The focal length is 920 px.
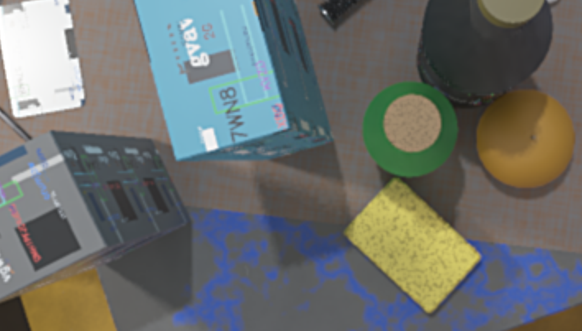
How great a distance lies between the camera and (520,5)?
1.326 ft

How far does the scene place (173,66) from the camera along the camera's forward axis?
43.5 cm

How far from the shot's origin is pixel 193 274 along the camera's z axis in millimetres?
729

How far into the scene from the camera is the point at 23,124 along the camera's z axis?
0.743m

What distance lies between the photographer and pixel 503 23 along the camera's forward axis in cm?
41.2

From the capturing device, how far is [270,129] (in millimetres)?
430

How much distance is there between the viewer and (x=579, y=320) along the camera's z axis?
54.49 inches

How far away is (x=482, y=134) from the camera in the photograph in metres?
0.655
